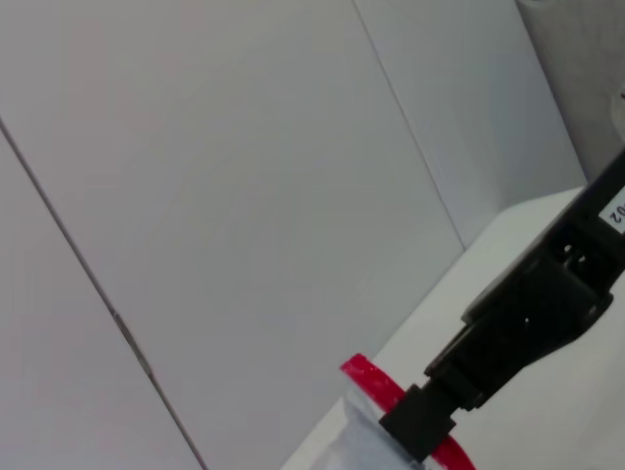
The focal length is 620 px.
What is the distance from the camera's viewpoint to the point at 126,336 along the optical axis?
385 millimetres

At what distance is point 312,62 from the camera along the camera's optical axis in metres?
0.523

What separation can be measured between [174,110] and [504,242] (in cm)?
34.9

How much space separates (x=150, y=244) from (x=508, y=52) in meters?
0.538

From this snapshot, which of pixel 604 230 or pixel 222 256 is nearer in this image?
pixel 604 230

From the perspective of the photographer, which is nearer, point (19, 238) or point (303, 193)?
point (19, 238)

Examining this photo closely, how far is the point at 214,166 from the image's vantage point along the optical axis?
0.443 m

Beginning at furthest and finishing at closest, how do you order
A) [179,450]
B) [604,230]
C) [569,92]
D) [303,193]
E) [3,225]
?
[569,92]
[303,193]
[179,450]
[3,225]
[604,230]

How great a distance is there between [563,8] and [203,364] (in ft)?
2.132

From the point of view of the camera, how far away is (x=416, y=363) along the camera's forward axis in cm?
47.4

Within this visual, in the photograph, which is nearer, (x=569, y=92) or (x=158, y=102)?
(x=158, y=102)

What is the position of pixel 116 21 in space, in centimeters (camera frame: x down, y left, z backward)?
(-13.9, 12.8, -40.7)

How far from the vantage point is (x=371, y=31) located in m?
0.582

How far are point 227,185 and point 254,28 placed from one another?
13.1cm

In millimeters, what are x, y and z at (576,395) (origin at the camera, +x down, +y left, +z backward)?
(91, -149, -355)

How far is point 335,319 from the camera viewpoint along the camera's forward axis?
19.86 inches

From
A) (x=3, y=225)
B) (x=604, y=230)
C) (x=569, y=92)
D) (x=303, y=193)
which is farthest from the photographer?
(x=569, y=92)

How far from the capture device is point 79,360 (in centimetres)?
36.4

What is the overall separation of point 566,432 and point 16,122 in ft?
1.147

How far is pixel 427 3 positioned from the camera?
650mm

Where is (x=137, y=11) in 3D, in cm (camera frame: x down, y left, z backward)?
(-15.0, 11.7, -41.8)

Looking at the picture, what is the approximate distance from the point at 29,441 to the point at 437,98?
0.483m

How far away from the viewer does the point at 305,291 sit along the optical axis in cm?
48.7
